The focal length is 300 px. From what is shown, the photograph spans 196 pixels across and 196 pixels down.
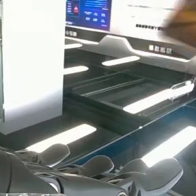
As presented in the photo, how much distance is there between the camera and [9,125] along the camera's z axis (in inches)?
155.09

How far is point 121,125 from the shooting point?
4189 mm

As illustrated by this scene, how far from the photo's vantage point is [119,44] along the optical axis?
27.937ft

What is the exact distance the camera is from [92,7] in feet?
29.034

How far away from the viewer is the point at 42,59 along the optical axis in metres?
4.020

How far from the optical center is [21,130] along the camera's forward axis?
406.0cm

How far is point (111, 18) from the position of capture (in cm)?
851.1

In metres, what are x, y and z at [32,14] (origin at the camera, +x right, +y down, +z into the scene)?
(-0.813, -1.048, 3.651)

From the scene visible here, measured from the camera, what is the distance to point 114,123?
13.999 ft

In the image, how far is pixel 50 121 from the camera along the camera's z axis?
172.72 inches
